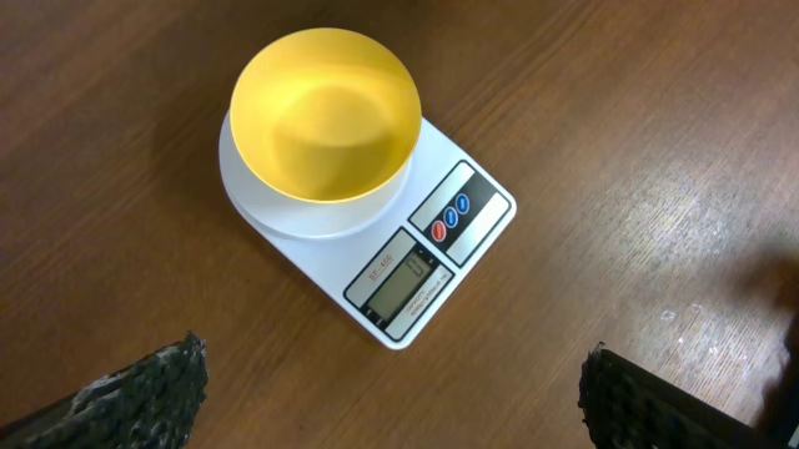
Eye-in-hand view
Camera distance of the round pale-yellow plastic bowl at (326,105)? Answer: 11.8 in, roughly.
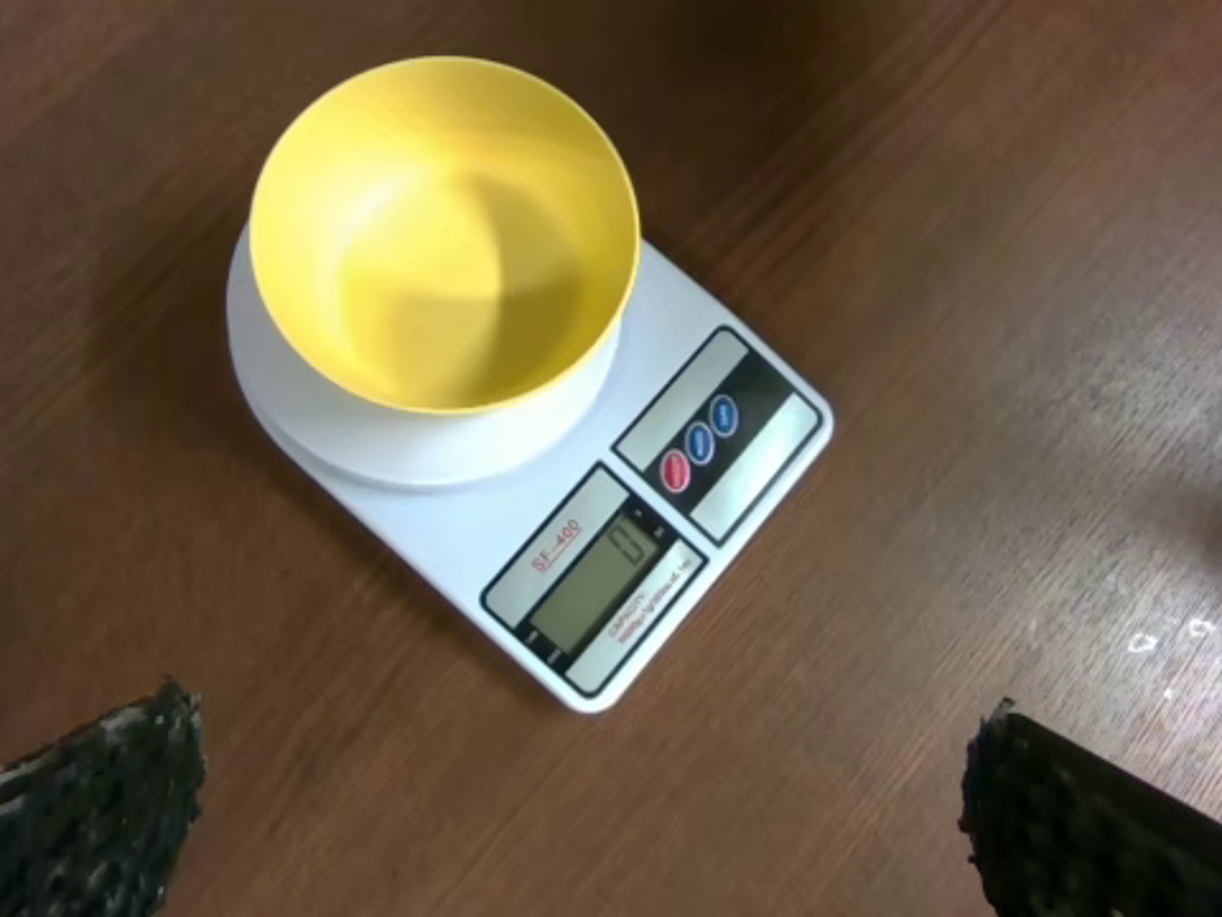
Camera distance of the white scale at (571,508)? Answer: 12.0 in, roughly.
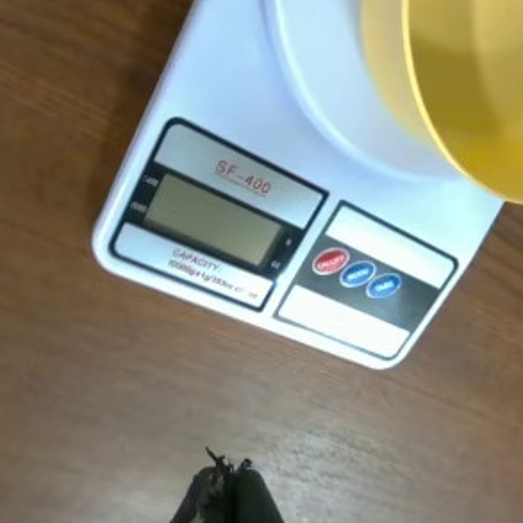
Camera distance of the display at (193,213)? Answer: 8.5 in, roughly.
